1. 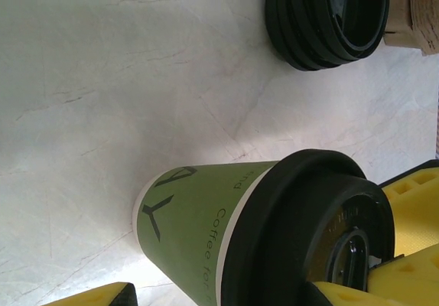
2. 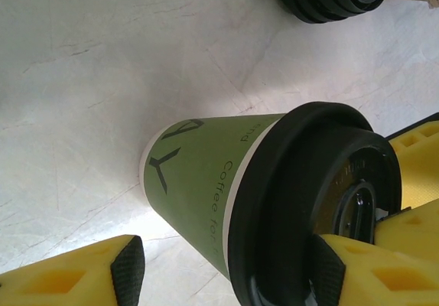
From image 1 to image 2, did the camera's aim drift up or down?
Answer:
Down
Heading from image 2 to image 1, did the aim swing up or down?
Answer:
Up
